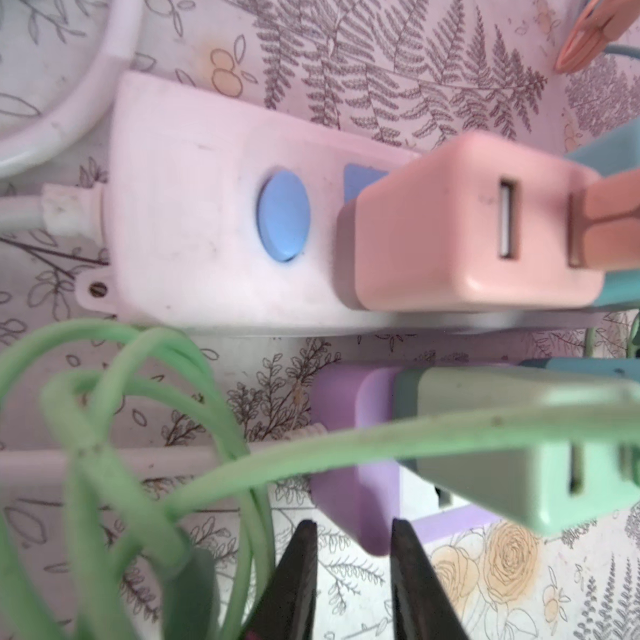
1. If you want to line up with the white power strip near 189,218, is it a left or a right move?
Left.
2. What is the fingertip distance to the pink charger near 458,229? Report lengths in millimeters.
Distance is 78 millimeters.
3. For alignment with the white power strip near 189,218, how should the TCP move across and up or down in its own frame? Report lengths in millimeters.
The gripper should go 34 millimeters to the left and 74 millimeters up.
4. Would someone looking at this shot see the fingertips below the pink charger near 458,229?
Yes.
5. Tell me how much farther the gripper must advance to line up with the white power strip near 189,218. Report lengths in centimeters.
It's 1.8 centimeters.
